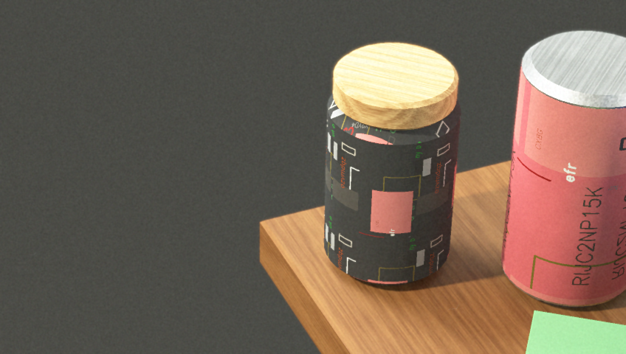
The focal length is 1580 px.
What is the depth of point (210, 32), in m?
2.293
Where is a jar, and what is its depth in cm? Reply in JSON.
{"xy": [391, 163], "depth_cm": 73.5}
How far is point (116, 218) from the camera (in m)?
1.915
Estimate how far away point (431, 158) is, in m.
0.739
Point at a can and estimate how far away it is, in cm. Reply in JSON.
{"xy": [569, 172], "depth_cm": 72.4}
